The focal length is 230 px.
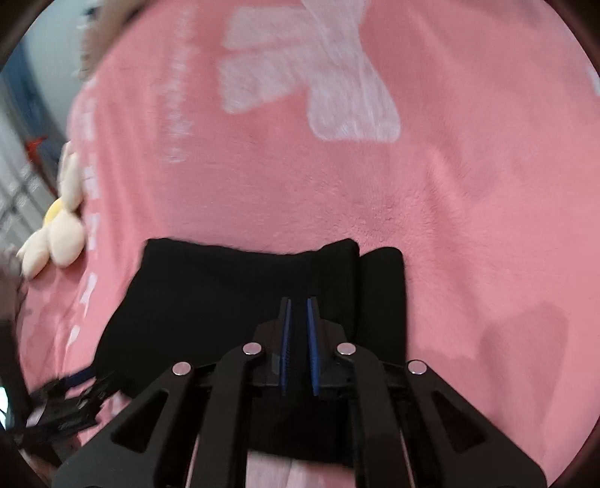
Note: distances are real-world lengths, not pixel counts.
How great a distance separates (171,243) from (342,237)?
0.658ft

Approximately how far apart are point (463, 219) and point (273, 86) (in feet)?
0.83

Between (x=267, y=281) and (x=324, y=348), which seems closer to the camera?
(x=324, y=348)

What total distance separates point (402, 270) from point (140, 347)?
242mm

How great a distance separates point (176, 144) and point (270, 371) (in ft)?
1.06

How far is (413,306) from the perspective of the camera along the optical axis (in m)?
0.16

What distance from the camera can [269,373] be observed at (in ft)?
0.24

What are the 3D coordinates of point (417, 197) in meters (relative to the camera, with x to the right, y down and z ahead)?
(0.115, -0.046, 0.201)

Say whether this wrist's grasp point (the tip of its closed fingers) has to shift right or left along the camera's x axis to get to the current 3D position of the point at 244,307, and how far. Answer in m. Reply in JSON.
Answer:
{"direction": "left", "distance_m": 0.045}

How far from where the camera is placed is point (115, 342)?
16.9 cm

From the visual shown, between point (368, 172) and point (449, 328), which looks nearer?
point (449, 328)

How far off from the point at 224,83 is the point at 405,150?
242 millimetres

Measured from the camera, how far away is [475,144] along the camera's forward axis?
0.558 feet

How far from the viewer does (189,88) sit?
250 millimetres

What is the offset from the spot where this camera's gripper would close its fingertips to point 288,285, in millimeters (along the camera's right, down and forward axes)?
(-9, -4, 54)

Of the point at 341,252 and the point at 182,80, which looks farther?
the point at 182,80

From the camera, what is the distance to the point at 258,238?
0.26m

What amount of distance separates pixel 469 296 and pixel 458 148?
0.489ft

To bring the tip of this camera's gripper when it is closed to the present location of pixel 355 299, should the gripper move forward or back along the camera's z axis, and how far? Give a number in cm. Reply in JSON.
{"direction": "forward", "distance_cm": 2.2}

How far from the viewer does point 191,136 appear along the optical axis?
0.885 feet

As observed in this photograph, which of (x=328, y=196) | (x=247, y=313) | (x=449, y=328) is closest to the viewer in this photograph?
(x=449, y=328)

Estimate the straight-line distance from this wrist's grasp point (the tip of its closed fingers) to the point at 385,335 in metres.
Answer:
0.06

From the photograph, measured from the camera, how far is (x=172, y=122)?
0.27m

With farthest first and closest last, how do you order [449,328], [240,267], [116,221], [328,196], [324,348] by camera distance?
1. [116,221]
2. [328,196]
3. [240,267]
4. [449,328]
5. [324,348]

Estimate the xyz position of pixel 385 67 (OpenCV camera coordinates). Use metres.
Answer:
(0.098, -0.200, 0.191)

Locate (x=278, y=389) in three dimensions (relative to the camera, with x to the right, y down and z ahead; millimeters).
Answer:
(-7, 49, 67)

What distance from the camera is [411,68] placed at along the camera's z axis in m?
0.18
